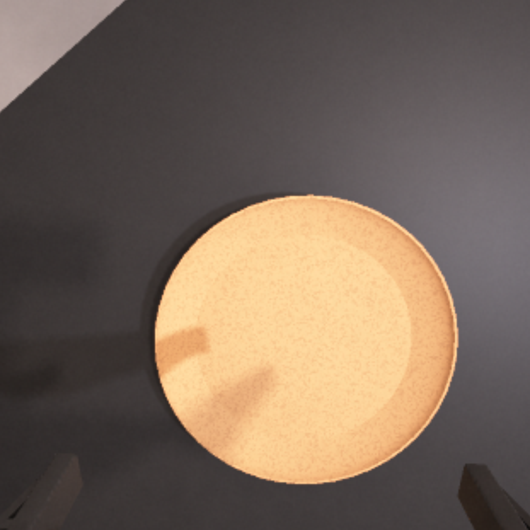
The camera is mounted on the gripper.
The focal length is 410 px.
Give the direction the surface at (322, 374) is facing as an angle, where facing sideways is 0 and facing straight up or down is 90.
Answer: approx. 90 deg
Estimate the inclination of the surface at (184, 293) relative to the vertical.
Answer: approx. 63 deg
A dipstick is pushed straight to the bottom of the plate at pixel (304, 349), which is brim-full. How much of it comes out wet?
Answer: approx. 10 millimeters
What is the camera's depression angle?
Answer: approx. 82 deg
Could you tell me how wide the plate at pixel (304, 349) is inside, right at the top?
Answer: approx. 146 millimeters
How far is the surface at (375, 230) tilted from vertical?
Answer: approx. 60 deg
